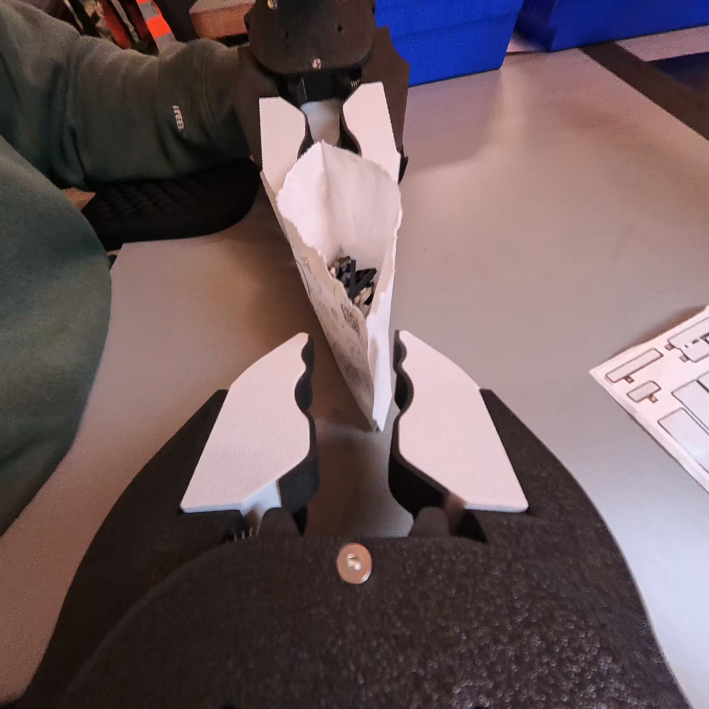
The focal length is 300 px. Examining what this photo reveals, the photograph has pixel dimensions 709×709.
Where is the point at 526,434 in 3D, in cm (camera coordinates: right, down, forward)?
(4.5, 2.1, 7.8)

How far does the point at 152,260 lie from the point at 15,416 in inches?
6.29

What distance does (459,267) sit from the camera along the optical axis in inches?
8.96

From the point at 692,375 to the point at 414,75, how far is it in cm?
45.1

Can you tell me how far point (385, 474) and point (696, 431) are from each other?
15.9cm

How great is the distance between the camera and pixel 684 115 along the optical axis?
0.979ft

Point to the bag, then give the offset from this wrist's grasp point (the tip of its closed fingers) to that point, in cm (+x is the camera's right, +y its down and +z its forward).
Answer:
[341,215], offset (-0.7, -6.6, 1.5)

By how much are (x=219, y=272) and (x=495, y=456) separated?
25.3 centimetres

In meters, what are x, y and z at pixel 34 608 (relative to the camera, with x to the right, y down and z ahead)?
(-0.154, 0.122, 0.144)

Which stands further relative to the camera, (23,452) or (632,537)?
(23,452)

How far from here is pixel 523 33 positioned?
44.6cm

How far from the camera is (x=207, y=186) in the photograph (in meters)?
0.290

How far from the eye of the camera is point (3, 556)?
157 mm

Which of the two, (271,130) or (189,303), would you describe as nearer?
(271,130)

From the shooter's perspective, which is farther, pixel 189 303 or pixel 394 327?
pixel 189 303

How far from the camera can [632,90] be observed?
0.334 metres

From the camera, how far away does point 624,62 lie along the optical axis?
37.1 centimetres

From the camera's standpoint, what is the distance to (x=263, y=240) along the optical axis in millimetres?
269
